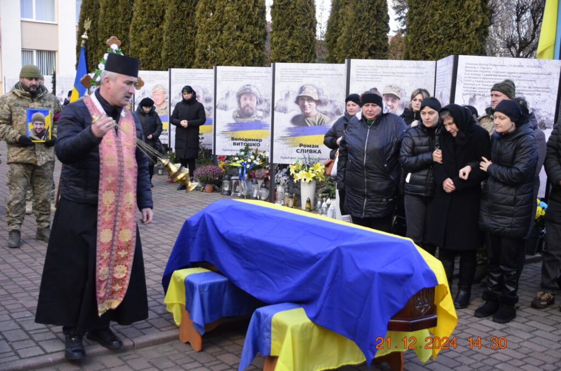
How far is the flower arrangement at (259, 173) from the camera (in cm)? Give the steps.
Edge pixels: (250, 173), (268, 173)
Physical size ~ 33.5 cm
Size in the image = 268 - 250 = 18 px
Focal length ~ 600 px
Depth = focal length * physical size / size in the image = 600 * 33.5 / 18 = 1116.7 cm
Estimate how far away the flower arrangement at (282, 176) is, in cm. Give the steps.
Edge pixels: (284, 168), (283, 185)
Physical size ~ 32.3 cm
Size in the image = sqrt((284 - 283)**2 + (185 - 168)**2) = 17 px
Depth = focal length * physical size / size in the image = 600 * 32.3 / 17 = 1140.0 cm
